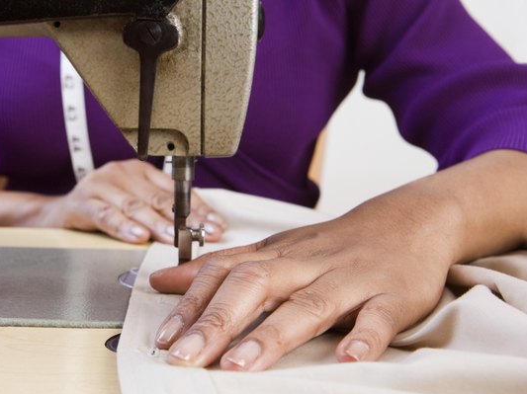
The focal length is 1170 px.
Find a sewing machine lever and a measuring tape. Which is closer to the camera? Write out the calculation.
Sewing machine lever: at (148, 55), depth ≈ 64.3 cm
Measuring tape: at (75, 118), depth ≈ 104.0 cm
Depths: 64.3 < 104.0
Closer to the camera: sewing machine lever
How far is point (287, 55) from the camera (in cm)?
102.4
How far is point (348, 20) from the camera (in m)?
1.04
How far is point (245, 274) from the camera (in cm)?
62.3
